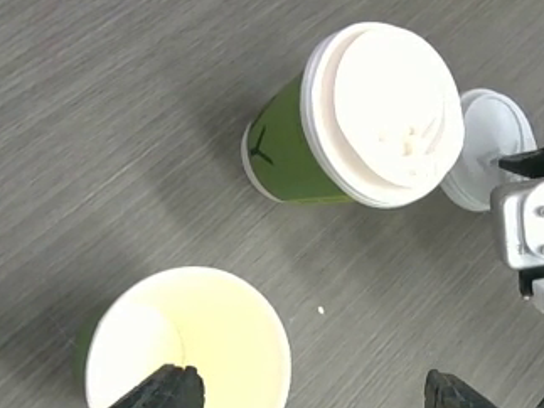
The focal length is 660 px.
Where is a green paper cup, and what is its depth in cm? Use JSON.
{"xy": [364, 128], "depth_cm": 30.2}
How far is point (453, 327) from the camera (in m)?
0.489
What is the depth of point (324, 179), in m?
0.330
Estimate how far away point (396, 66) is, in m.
0.312
